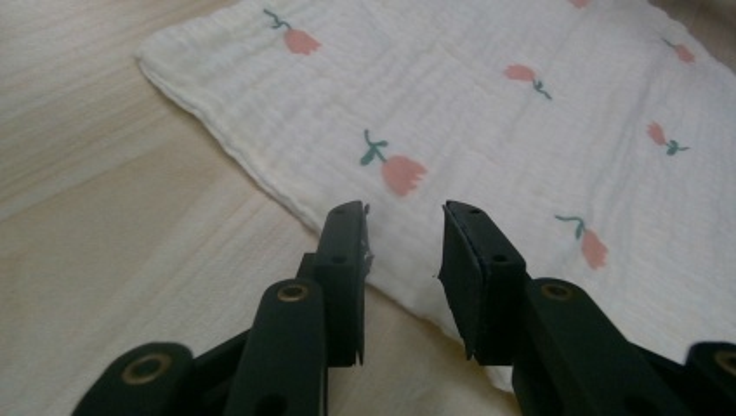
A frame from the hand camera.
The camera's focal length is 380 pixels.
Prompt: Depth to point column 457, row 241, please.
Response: 8.6 centimeters, roughly.

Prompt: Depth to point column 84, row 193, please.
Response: 10.8 centimeters, roughly.

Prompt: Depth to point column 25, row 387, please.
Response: 8.6 centimeters, roughly.

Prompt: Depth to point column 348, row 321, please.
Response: 7.2 centimeters, roughly.

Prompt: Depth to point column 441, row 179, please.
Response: 14.7 centimeters, roughly.

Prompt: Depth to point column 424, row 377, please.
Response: 11.2 centimeters, roughly.

